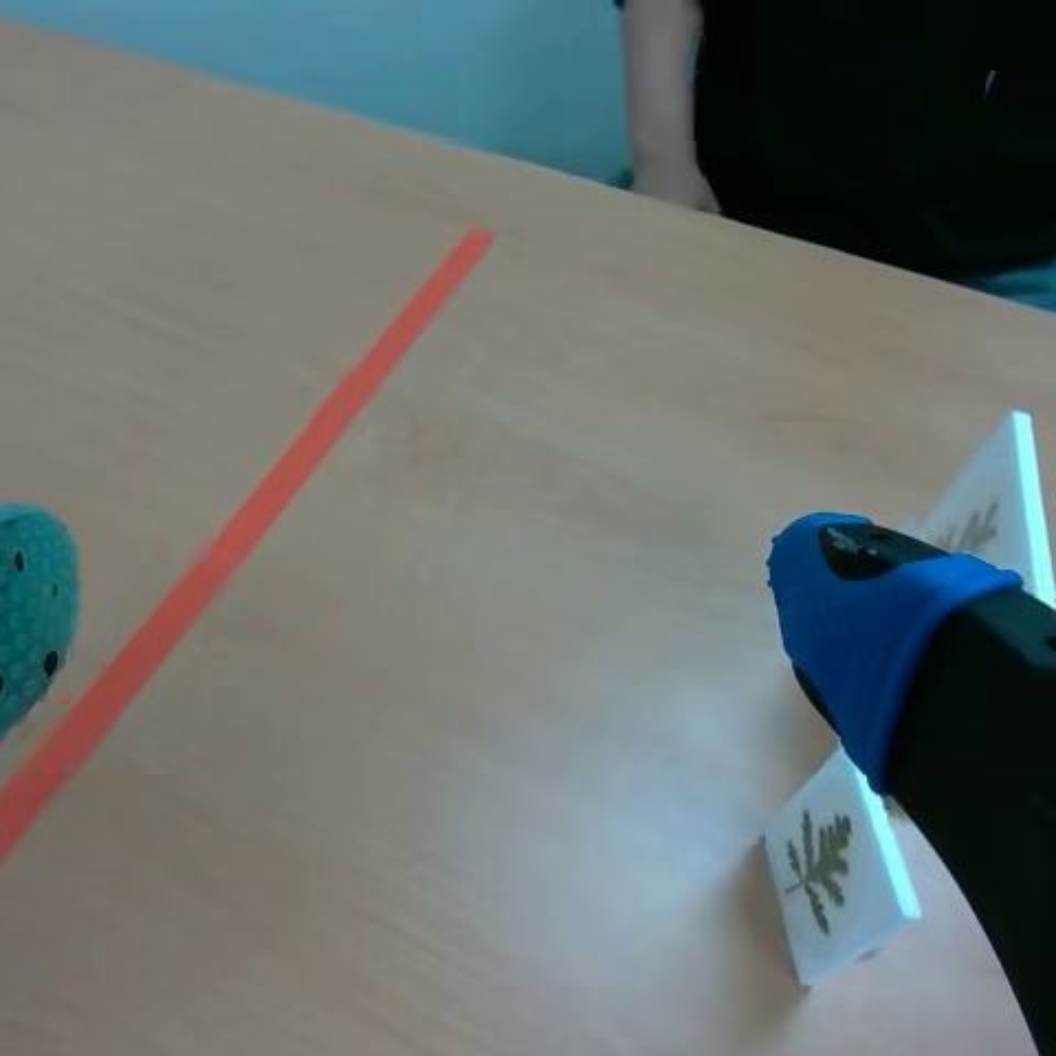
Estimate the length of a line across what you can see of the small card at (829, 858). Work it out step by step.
Actual size ≈ 5.6 cm
Endpoints: (805, 787), (863, 953)
Size in the image = √((863 - 805)² + (953 - 787)²) = 176 px
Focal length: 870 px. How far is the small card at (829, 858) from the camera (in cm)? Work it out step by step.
Depth = focal length × actual size / size in the image = 870 × 5.6 / 176 = 27.7 cm
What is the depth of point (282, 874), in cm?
33.3
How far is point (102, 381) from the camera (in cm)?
48.5
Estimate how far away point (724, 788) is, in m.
0.368
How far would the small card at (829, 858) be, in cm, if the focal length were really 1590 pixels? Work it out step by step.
Depth = focal length × actual size / size in the image = 1590 × 5.6 / 176 = 50.6 cm
